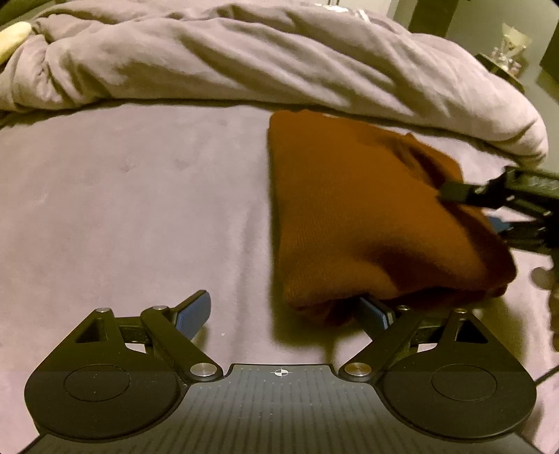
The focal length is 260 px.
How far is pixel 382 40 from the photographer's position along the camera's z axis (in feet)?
1.023

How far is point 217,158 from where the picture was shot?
282mm

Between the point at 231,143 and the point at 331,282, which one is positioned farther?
the point at 231,143

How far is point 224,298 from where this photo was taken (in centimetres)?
18.9

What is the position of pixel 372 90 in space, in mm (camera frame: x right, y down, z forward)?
(141, -217, 345)

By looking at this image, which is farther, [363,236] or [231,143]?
[231,143]

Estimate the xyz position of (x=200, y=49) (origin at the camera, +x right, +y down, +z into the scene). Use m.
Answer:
(-0.115, -0.264, 0.301)

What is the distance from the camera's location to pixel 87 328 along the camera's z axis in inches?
2.83

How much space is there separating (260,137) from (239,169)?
0.067 m

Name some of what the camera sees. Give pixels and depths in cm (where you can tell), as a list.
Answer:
- rust-brown knitted garment [367, 210]
- rolled lilac duvet [262, 59]: 31.7 cm
- purple bed sheet [140, 217]: 22.2 cm

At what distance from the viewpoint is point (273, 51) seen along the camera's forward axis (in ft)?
1.053

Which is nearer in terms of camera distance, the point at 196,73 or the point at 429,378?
the point at 429,378

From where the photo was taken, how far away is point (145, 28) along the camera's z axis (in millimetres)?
285

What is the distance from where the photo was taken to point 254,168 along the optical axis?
0.281 metres

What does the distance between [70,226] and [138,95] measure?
24.9 cm

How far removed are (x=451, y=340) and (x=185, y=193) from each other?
0.805ft

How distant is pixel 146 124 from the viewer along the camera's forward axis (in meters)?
0.305

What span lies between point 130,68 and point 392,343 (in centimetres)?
44.6
